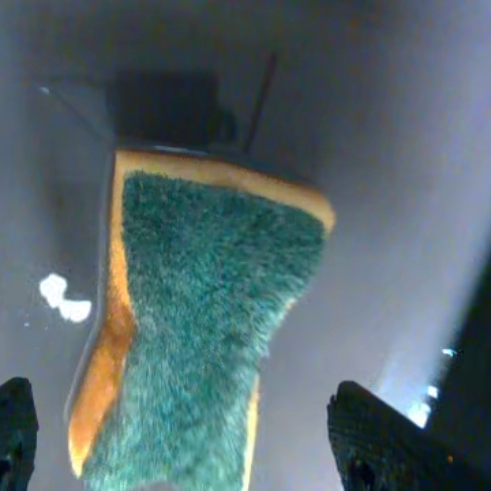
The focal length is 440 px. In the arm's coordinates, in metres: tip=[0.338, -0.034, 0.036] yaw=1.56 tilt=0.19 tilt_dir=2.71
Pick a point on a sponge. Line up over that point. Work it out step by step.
Sponge: pixel (217, 229)
Spot straight below the gripper: (174, 365)
Offset right in the image: about 0.010 m
Offset up in the image: about 0.035 m
Image right, in the arm's axes = (cos(yaw), sin(yaw)) = (cos(1.56), sin(1.56)) = (0.011, 1.000)
Image up, in the arm's axes = (-sin(yaw), cos(yaw)) = (-1.000, 0.011)
Move = offset right * image right + offset up * image up = 0.010 * (0.011, 1.000) + 0.035 * (-1.000, 0.011) = (-0.035, 0.010) m
New position = tip + move = (0.338, -0.034) + (-0.035, 0.010) = (0.303, -0.024) m
Length of the move = sqrt((-0.035)^2 + 0.010^2) = 0.036 m
Lined up already (within 0.02 m)? 0.036 >= 0.02, so no
